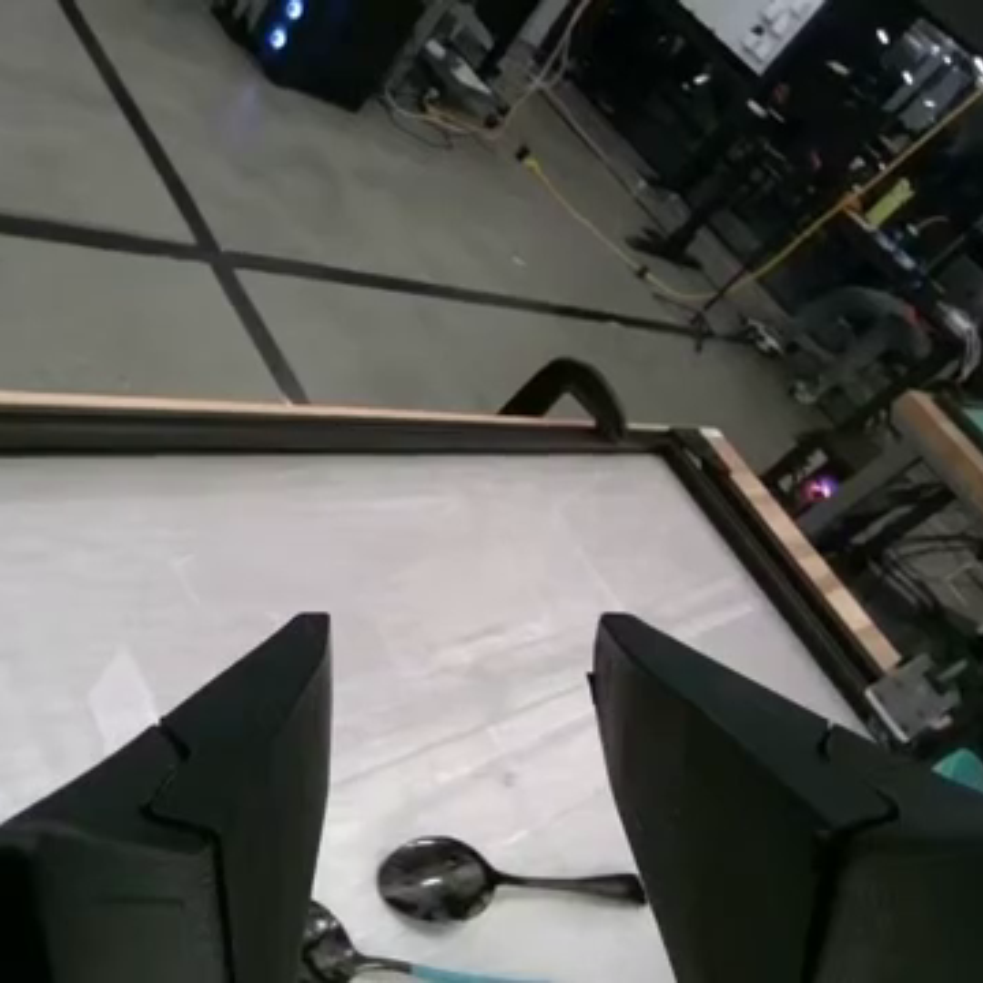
(1) Advance the TCP 15 cm along its approach direction: would it remain short of the black spoon seen at x=438, y=875? (yes/no)
Solution: yes
